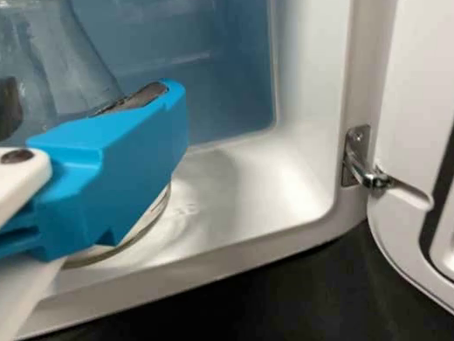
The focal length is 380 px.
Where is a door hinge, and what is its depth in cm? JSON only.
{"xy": [357, 171], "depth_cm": 17.3}
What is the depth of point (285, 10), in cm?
19.3
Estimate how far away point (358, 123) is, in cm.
16.6
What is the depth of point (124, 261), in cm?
18.3
